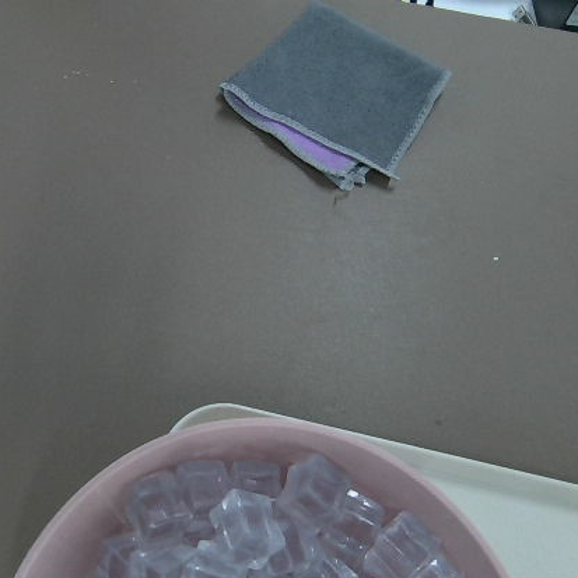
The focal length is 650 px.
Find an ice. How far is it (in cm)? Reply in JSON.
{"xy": [405, 545], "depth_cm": 26.8}
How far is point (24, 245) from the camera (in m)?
0.41
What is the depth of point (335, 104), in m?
0.46
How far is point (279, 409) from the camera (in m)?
0.37
